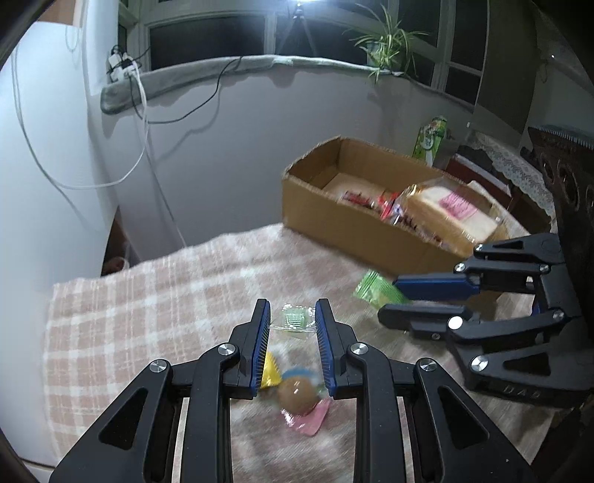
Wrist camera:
the surface at x=192, y=219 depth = 62.8 cm
farther of the surface at x=455, y=408 and the green carton near x=431, y=139 = the green carton near x=431, y=139
more remote of the pink checked cloth near x=167, y=297 and the green sweet near x=294, y=318 = the pink checked cloth
farther object (the yellow packet near x=270, y=372 | the open cardboard box near x=334, y=223) = the open cardboard box
